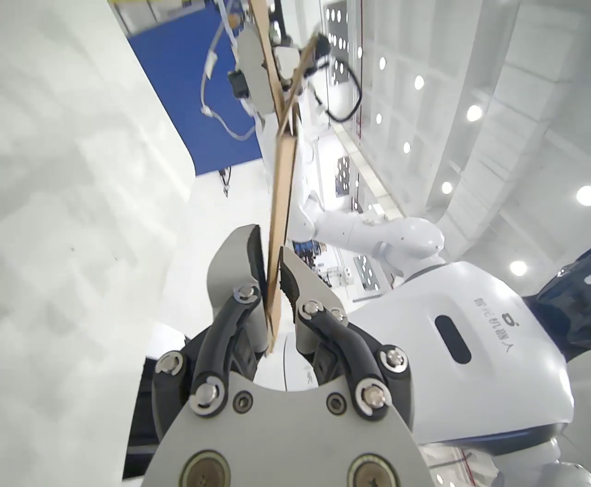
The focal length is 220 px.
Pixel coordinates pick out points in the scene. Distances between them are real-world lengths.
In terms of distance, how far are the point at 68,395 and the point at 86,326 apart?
0.064 m

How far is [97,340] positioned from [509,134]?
845.4cm

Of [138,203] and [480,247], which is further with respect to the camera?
[480,247]

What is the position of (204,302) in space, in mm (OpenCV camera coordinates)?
(-704, 451, 1867)

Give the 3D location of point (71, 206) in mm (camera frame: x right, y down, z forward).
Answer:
(-235, -47, 227)

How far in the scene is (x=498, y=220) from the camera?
5948 mm

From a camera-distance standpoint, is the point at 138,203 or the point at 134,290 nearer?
the point at 134,290

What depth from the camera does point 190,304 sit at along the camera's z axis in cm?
166.9

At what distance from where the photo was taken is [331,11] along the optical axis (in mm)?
6601

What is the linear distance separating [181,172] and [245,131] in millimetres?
676

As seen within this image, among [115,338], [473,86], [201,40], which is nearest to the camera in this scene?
[115,338]

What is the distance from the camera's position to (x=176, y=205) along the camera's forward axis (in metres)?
0.437

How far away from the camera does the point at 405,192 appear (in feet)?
29.420

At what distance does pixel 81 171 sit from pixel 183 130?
885 millimetres

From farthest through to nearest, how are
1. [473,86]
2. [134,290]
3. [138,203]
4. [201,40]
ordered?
1. [473,86]
2. [201,40]
3. [138,203]
4. [134,290]

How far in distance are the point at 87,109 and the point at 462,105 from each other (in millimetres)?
8794

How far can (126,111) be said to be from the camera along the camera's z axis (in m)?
0.340

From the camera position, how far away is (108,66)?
311 millimetres

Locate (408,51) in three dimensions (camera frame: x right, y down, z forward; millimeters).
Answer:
(3748, -6118, 6384)

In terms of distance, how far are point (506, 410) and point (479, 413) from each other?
33 millimetres

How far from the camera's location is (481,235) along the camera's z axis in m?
6.573

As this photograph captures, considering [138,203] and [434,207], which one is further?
[434,207]

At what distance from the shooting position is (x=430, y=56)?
5925 mm
